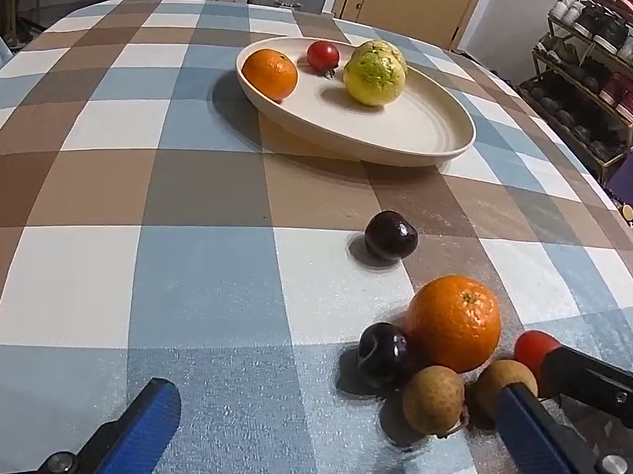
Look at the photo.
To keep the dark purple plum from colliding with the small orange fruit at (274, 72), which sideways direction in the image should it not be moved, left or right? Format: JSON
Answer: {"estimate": "left"}
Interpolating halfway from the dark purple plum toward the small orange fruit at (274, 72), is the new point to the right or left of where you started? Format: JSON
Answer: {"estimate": "left"}
